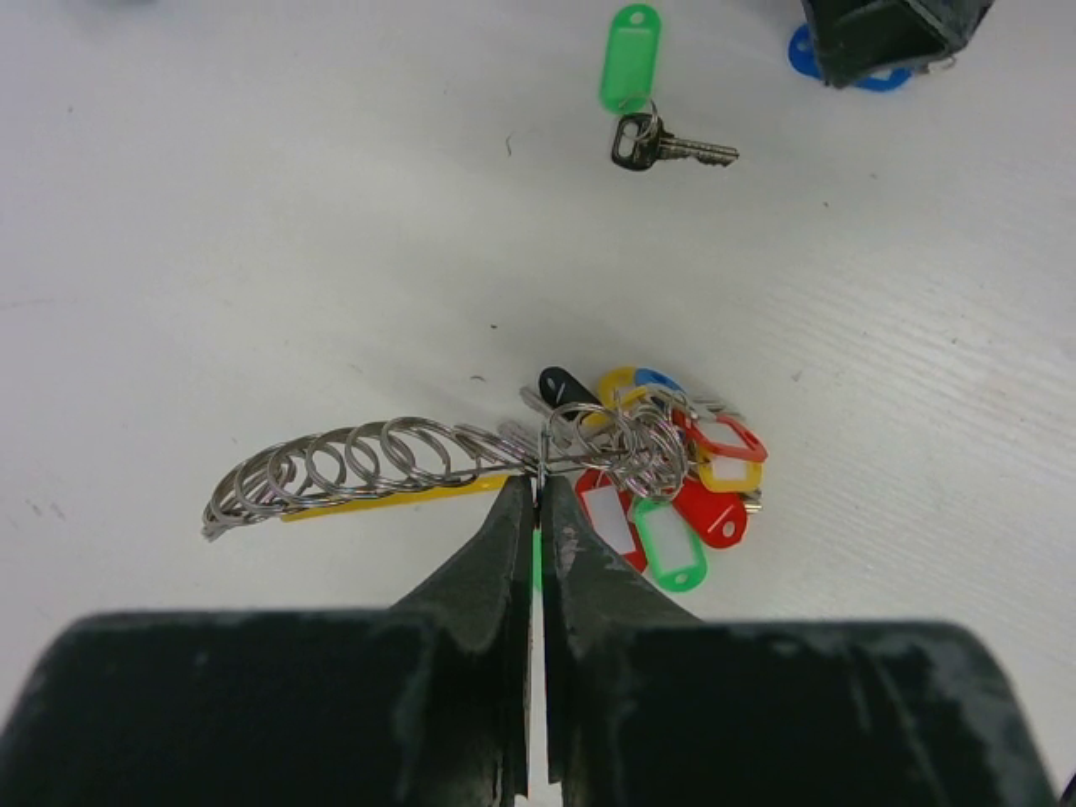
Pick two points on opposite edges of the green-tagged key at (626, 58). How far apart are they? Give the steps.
Real size: about 2.2 cm
Edge pixels: (605, 55), (657, 63)
Size in pixels = sqrt((657 - 605)^2 + (63 - 55)^2) = 53 px
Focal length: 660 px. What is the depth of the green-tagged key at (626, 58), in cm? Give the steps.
Depth = focal length * real size / size in pixels = 660 * 2.2 / 53 = 27.4 cm
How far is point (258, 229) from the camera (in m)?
0.32
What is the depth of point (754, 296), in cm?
26.6
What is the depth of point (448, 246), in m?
0.29
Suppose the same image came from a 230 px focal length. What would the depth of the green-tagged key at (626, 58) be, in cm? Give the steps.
Depth = focal length * real size / size in pixels = 230 * 2.2 / 53 = 9.5 cm
